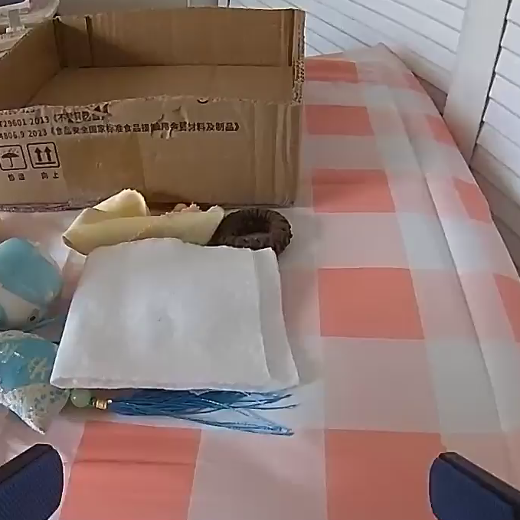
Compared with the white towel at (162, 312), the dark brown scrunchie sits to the right in the photo.
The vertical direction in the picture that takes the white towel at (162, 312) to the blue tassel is down.
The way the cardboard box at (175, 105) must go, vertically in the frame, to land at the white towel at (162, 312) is down.
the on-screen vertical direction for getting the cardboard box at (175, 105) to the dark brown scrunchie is down
